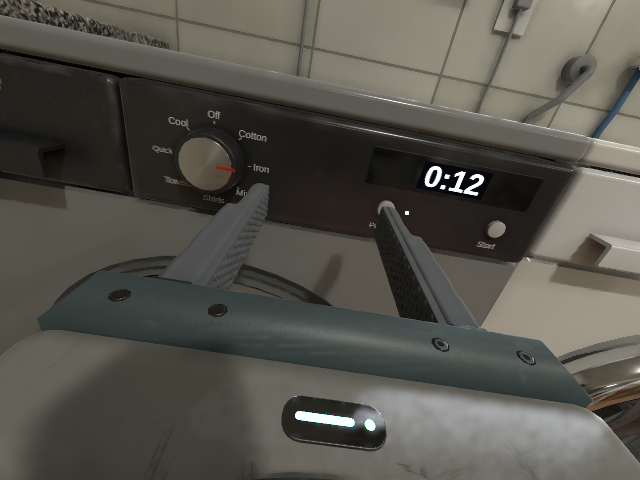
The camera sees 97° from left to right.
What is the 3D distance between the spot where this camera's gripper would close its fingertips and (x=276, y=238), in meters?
0.087

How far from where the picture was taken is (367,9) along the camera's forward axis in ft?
2.163

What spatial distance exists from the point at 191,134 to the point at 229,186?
0.046 metres

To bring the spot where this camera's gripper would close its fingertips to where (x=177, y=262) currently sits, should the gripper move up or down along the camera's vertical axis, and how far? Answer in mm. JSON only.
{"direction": "down", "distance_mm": 30}

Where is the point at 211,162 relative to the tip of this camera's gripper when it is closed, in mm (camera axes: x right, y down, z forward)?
(-87, -39, 13)

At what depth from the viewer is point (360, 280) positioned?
0.983 feet

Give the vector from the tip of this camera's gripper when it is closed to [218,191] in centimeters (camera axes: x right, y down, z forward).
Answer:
(-8.6, -1.8, 2.5)

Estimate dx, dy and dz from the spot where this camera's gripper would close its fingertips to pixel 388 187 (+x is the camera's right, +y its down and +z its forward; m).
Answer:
(0.058, -0.025, 0.041)

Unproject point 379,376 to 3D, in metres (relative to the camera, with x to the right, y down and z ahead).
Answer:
(0.013, 0.031, 0.064)

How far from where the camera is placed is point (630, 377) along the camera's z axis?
1.089 ft

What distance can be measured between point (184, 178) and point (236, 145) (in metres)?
0.050

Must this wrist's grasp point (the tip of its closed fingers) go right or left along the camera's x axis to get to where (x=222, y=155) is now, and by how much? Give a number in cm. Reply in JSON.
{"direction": "left", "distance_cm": 7.8}

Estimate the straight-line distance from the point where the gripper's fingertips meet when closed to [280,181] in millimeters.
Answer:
63

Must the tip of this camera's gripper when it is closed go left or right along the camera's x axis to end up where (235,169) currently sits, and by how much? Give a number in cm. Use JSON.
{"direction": "left", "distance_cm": 7.0}

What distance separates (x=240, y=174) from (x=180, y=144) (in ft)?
0.159

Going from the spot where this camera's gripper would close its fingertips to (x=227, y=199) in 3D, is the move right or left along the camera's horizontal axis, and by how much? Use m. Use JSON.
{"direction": "left", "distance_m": 0.087}

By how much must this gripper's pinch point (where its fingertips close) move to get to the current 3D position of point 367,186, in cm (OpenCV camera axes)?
(3.9, -2.6, 4.1)

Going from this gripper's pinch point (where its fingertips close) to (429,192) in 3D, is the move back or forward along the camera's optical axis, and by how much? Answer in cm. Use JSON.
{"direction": "forward", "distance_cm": 4.1}

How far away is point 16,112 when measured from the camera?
0.227m

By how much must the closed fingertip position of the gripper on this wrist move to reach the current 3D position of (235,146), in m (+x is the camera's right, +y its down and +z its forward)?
(-0.070, -0.053, 0.019)
